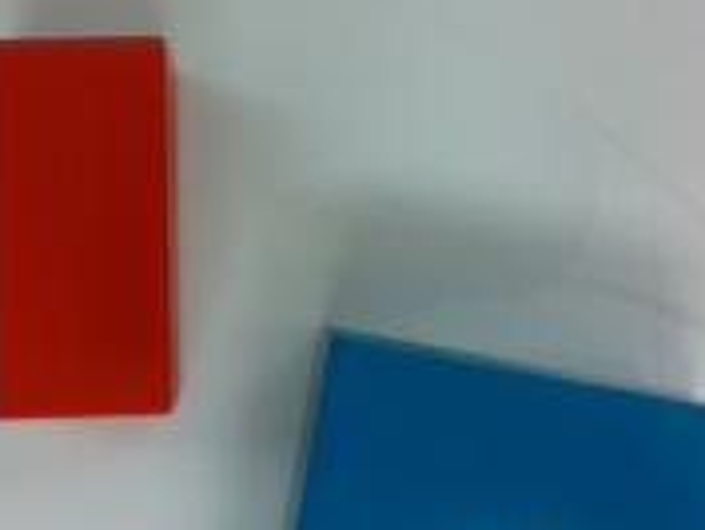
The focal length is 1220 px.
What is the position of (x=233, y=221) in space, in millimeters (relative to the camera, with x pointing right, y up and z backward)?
(-21, 8, -212)

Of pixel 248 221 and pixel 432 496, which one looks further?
pixel 248 221

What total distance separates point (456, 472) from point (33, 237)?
0.240 feet

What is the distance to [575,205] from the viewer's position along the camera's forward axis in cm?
21.8

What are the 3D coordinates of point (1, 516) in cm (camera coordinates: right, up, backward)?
(-6.1, -4.4, -20.8)

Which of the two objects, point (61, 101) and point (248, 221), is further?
point (248, 221)

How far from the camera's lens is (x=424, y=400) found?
186mm

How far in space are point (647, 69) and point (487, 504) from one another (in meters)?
0.08

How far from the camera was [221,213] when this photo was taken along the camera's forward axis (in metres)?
0.21

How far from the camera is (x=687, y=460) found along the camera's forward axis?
0.19m

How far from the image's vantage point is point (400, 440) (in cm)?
18.6

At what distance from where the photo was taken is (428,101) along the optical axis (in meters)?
0.22

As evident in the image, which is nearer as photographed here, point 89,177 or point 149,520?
point 89,177

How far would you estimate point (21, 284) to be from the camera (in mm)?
181

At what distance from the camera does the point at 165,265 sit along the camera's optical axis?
18.5cm

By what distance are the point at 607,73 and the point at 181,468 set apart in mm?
101

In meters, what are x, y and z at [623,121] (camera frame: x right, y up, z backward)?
(0.047, 0.025, -0.219)

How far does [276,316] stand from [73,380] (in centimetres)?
4.3

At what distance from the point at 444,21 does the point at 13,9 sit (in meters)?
0.07

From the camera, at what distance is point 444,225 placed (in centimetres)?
21.6
